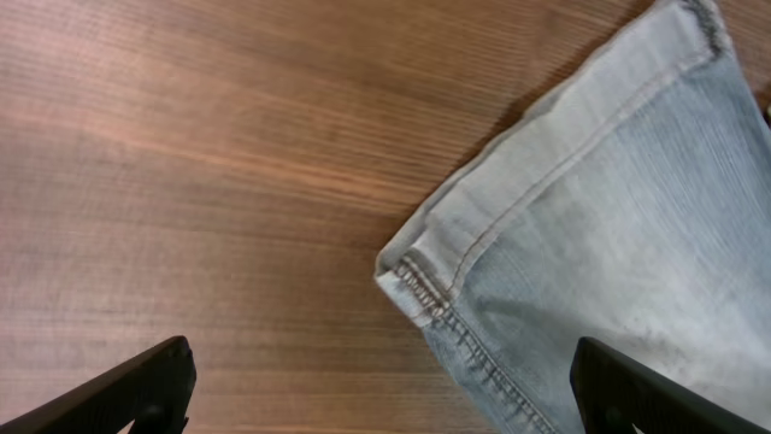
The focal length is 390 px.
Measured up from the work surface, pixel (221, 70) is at 0 cm.
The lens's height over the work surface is 16 cm.
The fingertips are 8 cm off the work surface.
